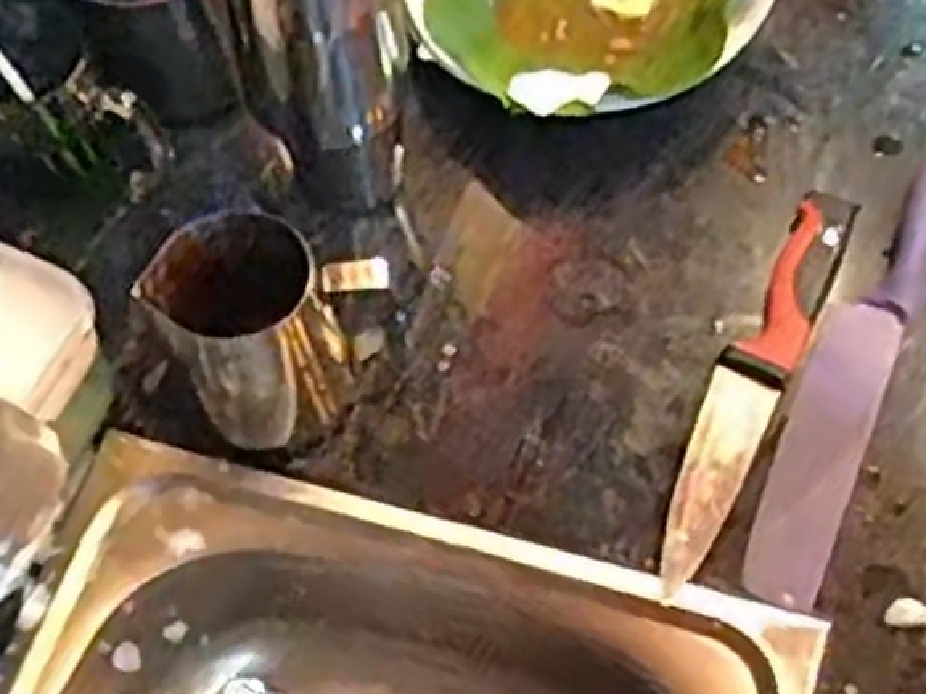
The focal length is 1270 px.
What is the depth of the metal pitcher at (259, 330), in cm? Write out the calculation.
Endpoints: (129, 291), (353, 381)
Physical span ≈ 12.6 cm
Apparent span = sqrt((353 - 129)^2 + (381 - 291)^2) = 241 px
Distance from the camera = focal length * physical span / apparent span = 1270 * 12.6 / 241 = 66.4 cm
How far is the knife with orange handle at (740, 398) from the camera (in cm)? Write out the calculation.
Endpoints: (822, 221), (660, 583)
Physical span ≈ 21.8 cm
Apparent span = sqrt((822 - 660)^2 + (583 - 221)^2) = 397 px
Distance from the camera = focal length * physical span / apparent span = 1270 * 21.8 / 397 = 69.7 cm
